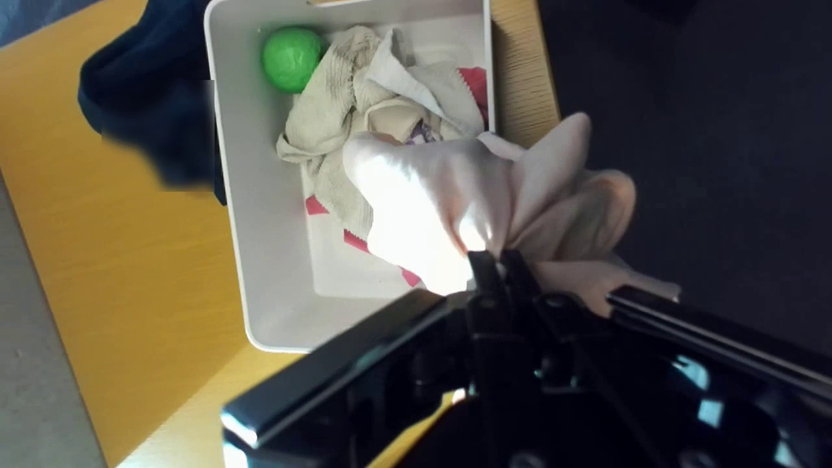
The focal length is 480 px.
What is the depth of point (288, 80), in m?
0.571
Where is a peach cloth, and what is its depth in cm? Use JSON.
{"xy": [463, 195], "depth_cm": 18.7}
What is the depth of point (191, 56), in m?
0.593
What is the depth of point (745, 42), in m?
1.160
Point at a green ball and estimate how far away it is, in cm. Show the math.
Location: (293, 47)
Edge pixels: (275, 85), (304, 28)
Span in the image = sqrt((304 - 275)^2 + (85 - 28)^2) = 64 px
Physical span: about 7.5 cm
Depth = focal length * physical span / span in the image = 480 * 7.5 / 64 = 56.2 cm
